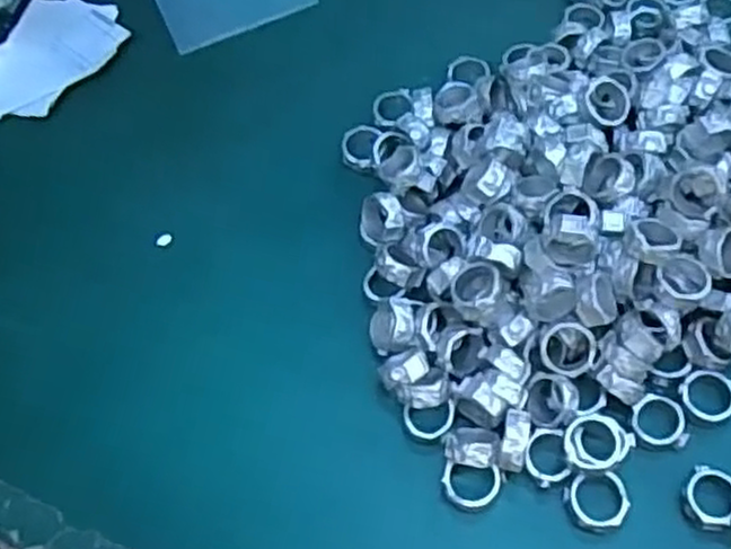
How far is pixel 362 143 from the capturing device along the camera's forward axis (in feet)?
1.289

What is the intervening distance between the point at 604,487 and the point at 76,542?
0.206 metres

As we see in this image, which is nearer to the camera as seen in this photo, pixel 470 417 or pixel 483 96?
pixel 470 417

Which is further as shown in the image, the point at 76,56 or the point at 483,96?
the point at 76,56

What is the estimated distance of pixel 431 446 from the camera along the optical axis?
329mm

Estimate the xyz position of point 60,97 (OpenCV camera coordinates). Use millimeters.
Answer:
(-154, -90, 427)

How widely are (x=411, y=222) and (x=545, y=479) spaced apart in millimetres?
123

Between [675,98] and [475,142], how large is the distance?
0.090m

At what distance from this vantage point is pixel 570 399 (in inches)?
12.53

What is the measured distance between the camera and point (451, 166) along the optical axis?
1.222 ft

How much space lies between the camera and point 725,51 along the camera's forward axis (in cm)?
37.6

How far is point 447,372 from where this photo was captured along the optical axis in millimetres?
332

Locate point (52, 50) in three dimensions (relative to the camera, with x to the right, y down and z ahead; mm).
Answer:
(-163, -118, 440)

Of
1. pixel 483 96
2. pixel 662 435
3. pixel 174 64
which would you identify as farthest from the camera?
pixel 174 64

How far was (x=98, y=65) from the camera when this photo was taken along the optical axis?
1.418ft

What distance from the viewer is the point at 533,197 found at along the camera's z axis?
0.340 metres

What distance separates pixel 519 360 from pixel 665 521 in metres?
0.081

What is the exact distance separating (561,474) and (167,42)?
11.67 inches

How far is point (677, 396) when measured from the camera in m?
0.322

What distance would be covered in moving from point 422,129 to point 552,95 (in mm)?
61

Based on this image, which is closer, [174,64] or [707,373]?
[707,373]

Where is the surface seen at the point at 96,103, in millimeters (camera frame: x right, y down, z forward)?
(-137, -88, 429)

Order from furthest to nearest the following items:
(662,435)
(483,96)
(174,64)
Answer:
(174,64), (483,96), (662,435)
